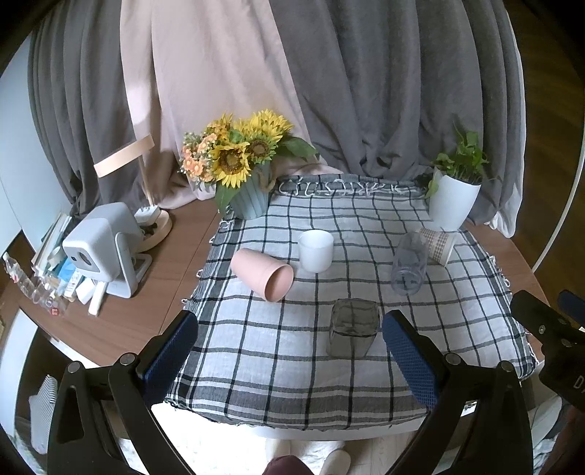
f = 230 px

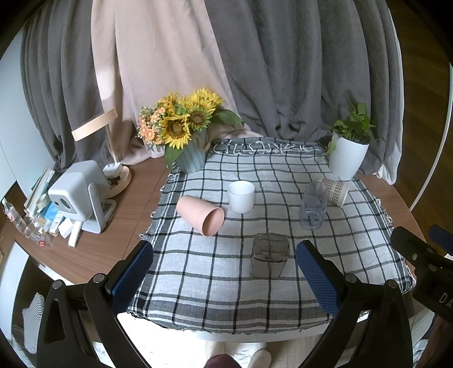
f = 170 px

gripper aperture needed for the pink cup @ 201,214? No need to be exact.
3 inches
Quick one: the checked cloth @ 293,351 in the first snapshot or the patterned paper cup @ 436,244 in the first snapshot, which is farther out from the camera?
the patterned paper cup
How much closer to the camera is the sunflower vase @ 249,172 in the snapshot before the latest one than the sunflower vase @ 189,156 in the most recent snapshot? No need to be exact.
5 inches
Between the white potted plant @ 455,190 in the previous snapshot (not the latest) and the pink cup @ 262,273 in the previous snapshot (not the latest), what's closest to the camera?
the pink cup
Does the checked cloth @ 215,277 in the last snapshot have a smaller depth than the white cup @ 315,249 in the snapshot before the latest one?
yes
